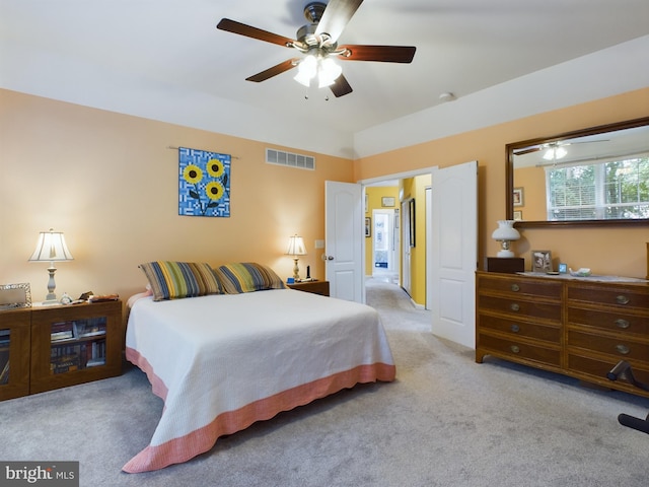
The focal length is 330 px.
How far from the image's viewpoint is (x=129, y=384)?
2.71 meters

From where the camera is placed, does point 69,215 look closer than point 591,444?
No

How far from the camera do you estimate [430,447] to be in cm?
186

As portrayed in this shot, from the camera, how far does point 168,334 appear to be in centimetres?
209

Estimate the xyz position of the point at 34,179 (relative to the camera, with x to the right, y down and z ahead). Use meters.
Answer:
(-2.51, -0.56, 2.84)

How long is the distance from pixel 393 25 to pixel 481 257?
250 cm

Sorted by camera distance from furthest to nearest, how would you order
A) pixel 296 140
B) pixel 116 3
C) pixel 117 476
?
pixel 296 140, pixel 116 3, pixel 117 476

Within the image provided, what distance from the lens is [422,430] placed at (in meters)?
2.02

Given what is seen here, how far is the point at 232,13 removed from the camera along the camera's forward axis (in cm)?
237

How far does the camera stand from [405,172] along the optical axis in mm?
4527

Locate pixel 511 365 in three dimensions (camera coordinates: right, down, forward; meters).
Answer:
(1.78, 1.16, 3.11)

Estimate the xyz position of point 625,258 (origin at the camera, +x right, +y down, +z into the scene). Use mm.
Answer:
(2498, 122, 2725)

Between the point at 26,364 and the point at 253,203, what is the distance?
101 inches

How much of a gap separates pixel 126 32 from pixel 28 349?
8.38ft

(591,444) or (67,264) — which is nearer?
(591,444)

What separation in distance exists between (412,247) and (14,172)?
5.72 meters

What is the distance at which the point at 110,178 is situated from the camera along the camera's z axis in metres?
3.19

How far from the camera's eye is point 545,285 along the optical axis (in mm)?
2750

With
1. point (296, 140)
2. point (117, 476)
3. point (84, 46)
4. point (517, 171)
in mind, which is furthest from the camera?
point (296, 140)

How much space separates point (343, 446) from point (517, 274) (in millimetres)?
2149

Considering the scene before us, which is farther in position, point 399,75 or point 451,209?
point 451,209

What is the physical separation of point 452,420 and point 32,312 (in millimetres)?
3129

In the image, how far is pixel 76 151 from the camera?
9.94 feet
